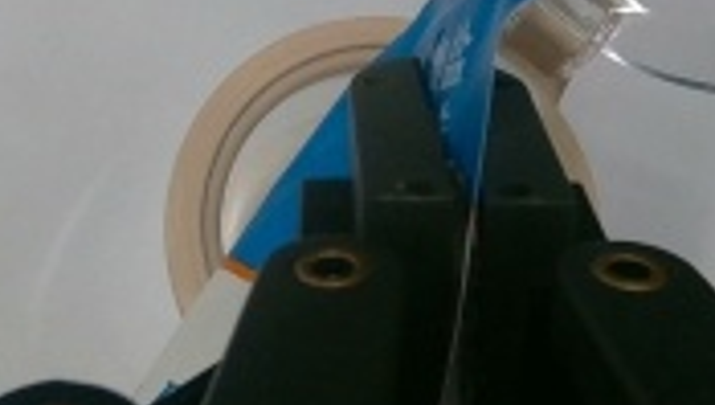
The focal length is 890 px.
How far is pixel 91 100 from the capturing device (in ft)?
0.827

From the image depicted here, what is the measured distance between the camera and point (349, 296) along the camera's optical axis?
2.97 inches

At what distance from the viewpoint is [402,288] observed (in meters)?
0.076

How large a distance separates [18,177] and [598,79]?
0.571 feet

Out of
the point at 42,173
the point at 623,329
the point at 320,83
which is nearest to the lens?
the point at 623,329

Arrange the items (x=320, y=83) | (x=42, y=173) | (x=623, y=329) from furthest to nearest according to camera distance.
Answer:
(x=42, y=173) → (x=320, y=83) → (x=623, y=329)

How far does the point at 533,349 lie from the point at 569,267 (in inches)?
0.44

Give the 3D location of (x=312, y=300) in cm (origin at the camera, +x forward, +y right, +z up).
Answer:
(7.5, -0.4, -0.8)

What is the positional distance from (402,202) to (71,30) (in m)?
0.197

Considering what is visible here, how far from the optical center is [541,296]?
3.34 inches

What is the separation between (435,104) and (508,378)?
3.6 centimetres

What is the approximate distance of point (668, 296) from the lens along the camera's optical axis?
0.074 m

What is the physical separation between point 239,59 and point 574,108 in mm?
103

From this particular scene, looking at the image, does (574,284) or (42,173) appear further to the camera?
(42,173)

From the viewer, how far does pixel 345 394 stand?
0.064m

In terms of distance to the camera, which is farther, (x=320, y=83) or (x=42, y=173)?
(x=42, y=173)

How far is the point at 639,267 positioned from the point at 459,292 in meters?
0.017

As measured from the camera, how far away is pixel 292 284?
0.253ft

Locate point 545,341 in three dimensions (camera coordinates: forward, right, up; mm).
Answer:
(84, 18, -13)

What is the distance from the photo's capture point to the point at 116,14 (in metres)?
0.258

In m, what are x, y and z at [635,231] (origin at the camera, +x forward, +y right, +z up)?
(0.266, 0.083, -0.008)

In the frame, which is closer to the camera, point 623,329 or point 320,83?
point 623,329

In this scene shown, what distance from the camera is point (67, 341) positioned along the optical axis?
0.239 metres
